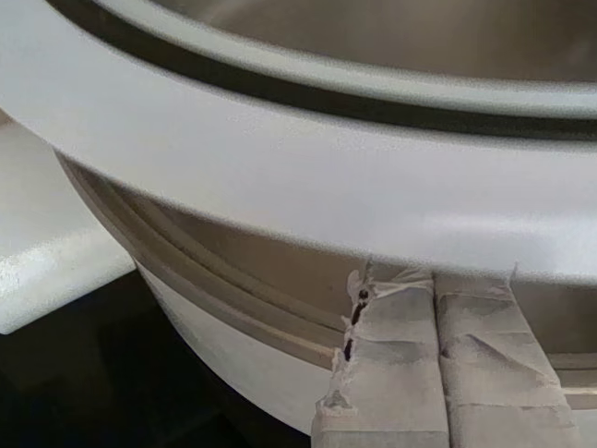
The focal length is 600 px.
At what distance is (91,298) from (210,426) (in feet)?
0.27

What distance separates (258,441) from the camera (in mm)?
238

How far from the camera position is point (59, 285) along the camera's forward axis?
196 millimetres

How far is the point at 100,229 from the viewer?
196 millimetres

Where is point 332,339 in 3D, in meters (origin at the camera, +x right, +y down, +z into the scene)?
(0.008, 0.027, 0.137)

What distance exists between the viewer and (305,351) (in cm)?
13.8

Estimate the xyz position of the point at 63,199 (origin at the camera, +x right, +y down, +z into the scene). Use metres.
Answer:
(-0.072, -0.007, 0.198)

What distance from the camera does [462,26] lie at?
1.087 ft

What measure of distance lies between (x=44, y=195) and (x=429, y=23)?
0.743 ft

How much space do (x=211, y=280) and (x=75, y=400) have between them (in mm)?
138

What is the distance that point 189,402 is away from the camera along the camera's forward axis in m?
0.25

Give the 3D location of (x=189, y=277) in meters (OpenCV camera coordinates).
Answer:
(-0.026, 0.013, 0.151)

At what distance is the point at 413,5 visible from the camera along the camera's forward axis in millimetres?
331

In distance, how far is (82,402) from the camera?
0.832ft

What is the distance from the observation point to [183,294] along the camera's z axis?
0.15 meters
